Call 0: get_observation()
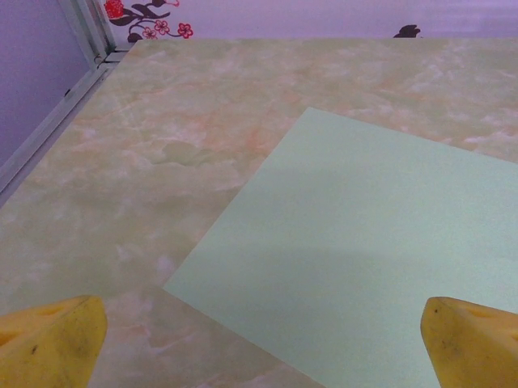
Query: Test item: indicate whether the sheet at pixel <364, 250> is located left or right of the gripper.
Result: Right.
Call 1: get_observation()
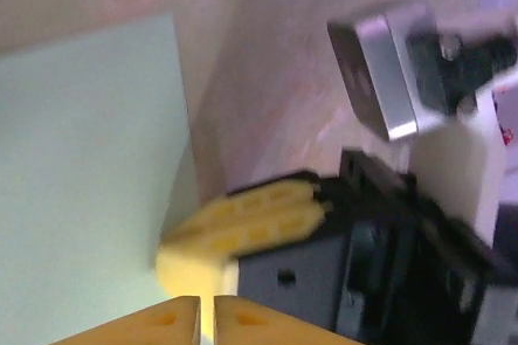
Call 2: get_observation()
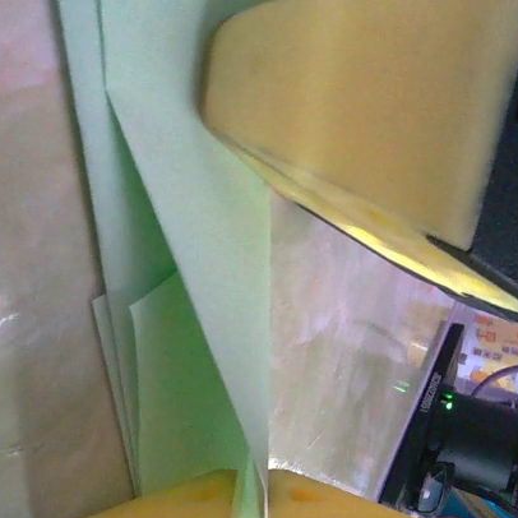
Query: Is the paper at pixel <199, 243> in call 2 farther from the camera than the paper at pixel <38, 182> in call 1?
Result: No.
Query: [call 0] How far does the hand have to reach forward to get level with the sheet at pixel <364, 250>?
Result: About 8.0 cm.
